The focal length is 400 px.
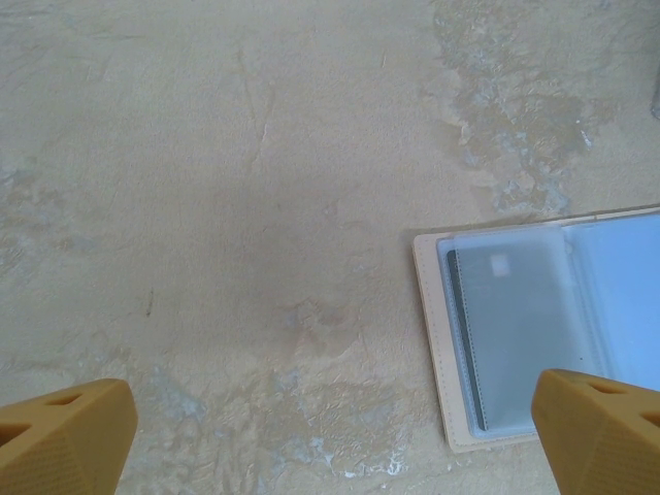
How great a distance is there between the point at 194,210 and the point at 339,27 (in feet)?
0.477

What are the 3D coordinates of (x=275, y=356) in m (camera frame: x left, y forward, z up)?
(0.025, 0.201, -0.056)

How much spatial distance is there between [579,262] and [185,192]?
216 millimetres

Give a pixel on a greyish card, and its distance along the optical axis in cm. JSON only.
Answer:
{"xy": [516, 340], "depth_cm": 20.1}

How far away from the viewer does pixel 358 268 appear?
0.695 ft

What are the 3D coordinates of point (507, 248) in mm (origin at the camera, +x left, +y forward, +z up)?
(-97, 213, -2)

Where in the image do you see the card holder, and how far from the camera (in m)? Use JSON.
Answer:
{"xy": [438, 340], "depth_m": 0.202}

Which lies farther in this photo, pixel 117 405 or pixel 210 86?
pixel 210 86

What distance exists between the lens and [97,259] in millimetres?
214

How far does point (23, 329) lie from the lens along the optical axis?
20.5 cm

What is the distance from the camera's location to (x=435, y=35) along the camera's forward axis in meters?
0.248

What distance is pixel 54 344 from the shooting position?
0.665 ft

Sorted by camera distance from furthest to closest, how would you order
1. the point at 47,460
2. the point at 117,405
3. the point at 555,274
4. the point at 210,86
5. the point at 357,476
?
the point at 210,86, the point at 555,274, the point at 357,476, the point at 117,405, the point at 47,460

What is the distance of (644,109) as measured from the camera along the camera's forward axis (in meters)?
0.235

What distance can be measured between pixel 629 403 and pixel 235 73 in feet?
0.792

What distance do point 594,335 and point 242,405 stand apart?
0.179 m

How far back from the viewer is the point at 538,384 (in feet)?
0.298

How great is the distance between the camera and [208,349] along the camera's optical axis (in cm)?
20.2

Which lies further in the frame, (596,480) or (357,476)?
(357,476)
